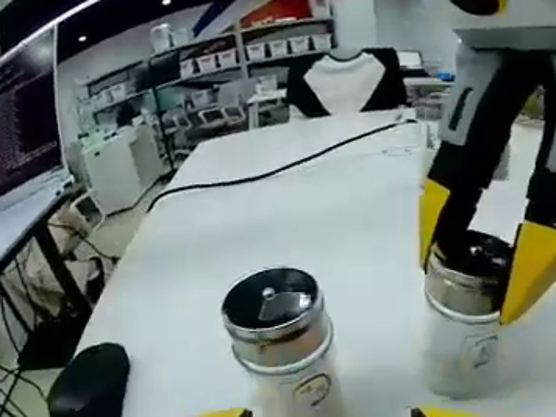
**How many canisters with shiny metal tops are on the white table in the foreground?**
Two canisters.

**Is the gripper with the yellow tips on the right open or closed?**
It is partly open, with its fingers on either side of a canister's lid.

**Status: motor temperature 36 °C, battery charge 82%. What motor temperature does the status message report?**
The status message reports a motor temperature of 36 °C.

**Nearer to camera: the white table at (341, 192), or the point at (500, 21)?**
the point at (500, 21)

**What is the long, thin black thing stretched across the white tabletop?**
It is a black cable.

